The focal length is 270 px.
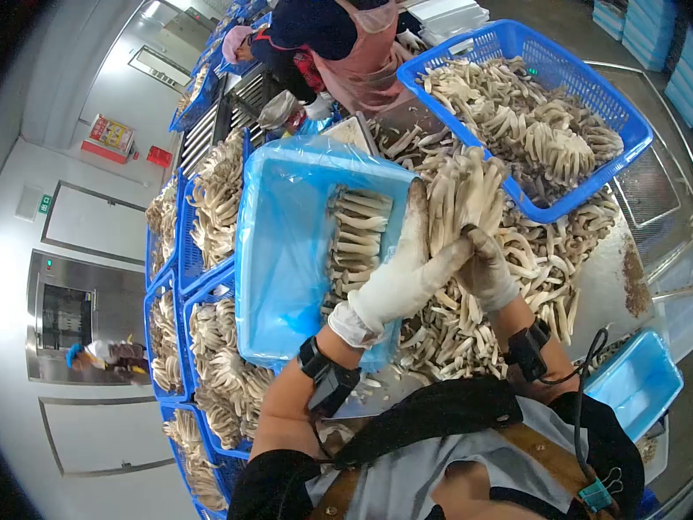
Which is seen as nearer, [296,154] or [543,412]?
[543,412]

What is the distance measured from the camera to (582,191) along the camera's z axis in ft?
1.106

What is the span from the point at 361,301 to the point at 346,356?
6.9 centimetres

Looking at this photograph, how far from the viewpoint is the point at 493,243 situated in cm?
28.3

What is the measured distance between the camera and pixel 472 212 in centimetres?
27.7

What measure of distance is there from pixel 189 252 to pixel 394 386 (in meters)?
0.968

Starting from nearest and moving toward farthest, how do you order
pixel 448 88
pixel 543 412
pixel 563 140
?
pixel 543 412
pixel 563 140
pixel 448 88

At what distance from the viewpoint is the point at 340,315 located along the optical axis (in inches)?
10.86

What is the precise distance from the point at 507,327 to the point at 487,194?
18.3 centimetres

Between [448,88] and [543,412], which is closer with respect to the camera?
[543,412]

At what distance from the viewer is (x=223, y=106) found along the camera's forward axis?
1.537 metres

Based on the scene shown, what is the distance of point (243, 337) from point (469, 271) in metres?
0.412

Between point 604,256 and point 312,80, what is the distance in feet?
4.177

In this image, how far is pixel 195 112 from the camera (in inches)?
65.15

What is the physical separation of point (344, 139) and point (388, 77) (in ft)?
1.416

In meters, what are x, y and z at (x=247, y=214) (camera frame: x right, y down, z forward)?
(-0.169, -0.078, 0.426)

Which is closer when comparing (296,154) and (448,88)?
(296,154)

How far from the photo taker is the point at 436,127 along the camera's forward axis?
690 millimetres

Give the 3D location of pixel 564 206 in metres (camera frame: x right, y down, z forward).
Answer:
(0.396, -0.103, 0.358)

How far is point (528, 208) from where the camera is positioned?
386mm

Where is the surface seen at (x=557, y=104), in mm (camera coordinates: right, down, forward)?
(540, -419, 441)

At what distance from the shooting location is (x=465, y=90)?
0.507 meters

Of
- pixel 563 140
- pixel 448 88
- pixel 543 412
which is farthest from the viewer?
pixel 448 88
